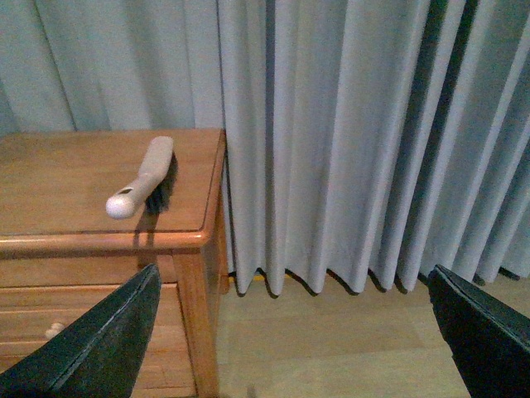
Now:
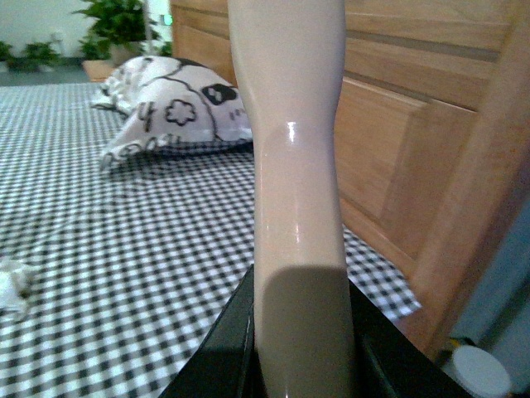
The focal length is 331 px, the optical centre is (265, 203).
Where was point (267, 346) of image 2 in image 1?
moved
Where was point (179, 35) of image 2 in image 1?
out of view
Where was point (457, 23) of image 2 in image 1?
out of view
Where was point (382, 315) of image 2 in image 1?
on the gripper
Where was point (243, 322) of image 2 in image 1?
on the gripper
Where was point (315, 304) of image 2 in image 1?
moved
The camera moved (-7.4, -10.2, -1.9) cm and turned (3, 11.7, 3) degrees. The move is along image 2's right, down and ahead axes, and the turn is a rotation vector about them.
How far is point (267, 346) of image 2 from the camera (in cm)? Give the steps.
Match in image 1: it moved, so can't triangulate
Estimated depth ~ 7.0 cm
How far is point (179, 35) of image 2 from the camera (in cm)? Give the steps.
Match in image 1: out of view, so can't triangulate
Estimated depth ~ 126.0 cm
